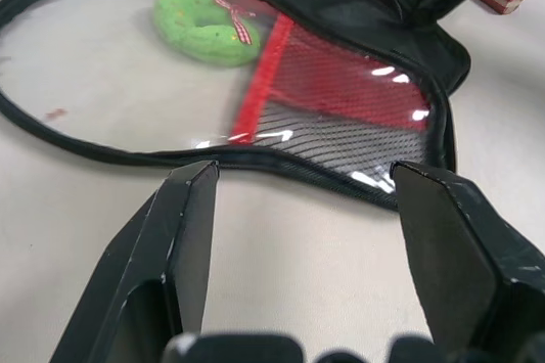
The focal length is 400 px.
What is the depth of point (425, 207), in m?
0.09
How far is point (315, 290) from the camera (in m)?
0.17
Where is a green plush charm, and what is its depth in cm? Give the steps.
Position in the image: (198, 23)
Endpoints: (155, 9), (259, 47)
Apparent span = sqrt((259 - 155)^2 + (47 - 9)^2) = 111 px
Real span: about 6.9 cm
Depth = focal length * real span / apparent span = 400 * 6.9 / 111 = 24.9 cm
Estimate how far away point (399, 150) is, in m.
0.23
